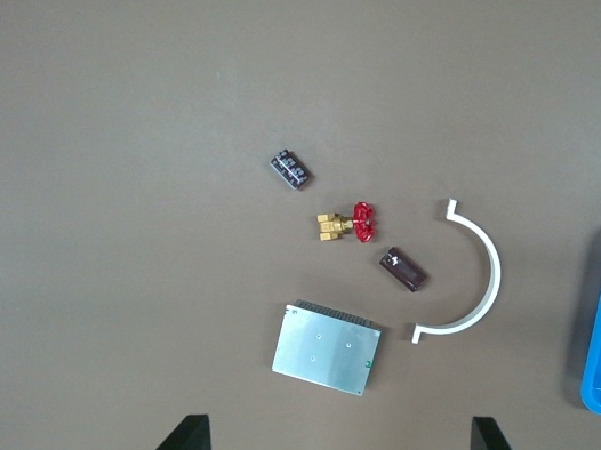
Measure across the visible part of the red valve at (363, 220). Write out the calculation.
True size: about 5.0 cm
Edge pixels: (363, 202), (363, 242)
Size in the image = 242 - 202 = 40 px
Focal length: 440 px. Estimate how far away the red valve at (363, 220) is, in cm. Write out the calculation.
Depth = focal length * true size / size in the image = 440 * 5.0 / 40 = 55.0 cm
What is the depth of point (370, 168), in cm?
58.5
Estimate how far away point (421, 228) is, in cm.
59.5
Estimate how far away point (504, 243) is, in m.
0.591
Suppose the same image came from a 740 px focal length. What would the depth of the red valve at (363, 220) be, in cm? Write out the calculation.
Depth = focal length * true size / size in the image = 740 * 5.0 / 40 = 92.5 cm
